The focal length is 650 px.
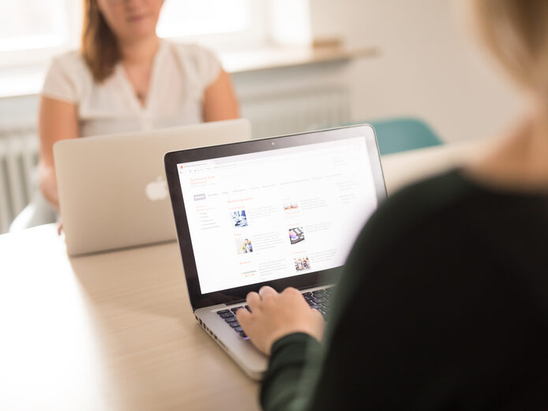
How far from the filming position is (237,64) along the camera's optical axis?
2738 mm

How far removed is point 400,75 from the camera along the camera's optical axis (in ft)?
10.6

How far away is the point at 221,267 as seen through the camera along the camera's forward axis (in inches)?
38.0

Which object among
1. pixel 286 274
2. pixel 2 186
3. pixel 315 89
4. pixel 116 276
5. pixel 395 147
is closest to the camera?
pixel 286 274

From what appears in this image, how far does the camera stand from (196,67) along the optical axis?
2.11 meters

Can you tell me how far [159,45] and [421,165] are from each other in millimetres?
979

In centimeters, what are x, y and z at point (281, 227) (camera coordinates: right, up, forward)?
(1, -3, 101)

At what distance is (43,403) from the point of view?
736mm

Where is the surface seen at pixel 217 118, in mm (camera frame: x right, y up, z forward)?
(-179, 276, 2066)

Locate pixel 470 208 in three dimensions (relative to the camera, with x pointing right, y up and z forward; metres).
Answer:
(0.12, 0.00, 0.40)

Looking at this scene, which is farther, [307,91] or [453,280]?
[307,91]

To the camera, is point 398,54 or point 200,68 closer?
point 200,68

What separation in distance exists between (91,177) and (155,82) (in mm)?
909

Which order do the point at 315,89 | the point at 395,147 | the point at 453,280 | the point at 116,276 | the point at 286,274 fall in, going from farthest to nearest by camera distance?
the point at 315,89, the point at 395,147, the point at 116,276, the point at 286,274, the point at 453,280

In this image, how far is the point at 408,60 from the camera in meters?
3.22

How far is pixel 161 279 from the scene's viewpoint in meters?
1.14

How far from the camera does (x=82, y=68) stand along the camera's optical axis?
6.57 feet

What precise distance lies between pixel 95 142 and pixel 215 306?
0.46 metres

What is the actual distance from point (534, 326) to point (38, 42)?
2775 mm

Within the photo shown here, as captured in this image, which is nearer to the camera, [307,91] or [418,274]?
[418,274]

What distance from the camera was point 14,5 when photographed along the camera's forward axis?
2714 millimetres

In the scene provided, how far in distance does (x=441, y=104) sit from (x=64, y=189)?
97.3 inches

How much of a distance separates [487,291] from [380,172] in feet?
2.23
